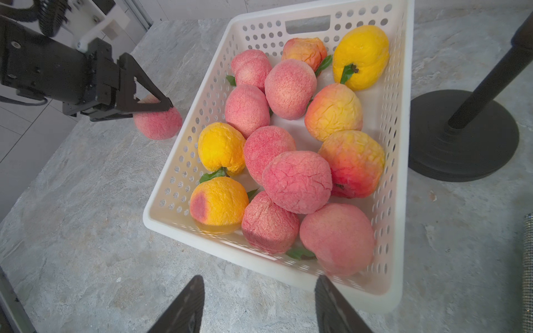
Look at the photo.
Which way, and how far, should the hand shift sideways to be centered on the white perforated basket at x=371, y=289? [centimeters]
Best guess: 8.7 cm to the right.
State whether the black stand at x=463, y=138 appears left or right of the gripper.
For the black stand at x=463, y=138, it's right.
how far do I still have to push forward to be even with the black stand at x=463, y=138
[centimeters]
14.4 cm along the approach axis.
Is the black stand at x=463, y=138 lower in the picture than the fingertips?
No.
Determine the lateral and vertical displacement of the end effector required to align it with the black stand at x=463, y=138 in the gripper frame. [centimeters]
You'd move 22.8 cm to the right and 3.0 cm up.
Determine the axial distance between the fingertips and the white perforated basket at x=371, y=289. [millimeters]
Around 31 mm forward.
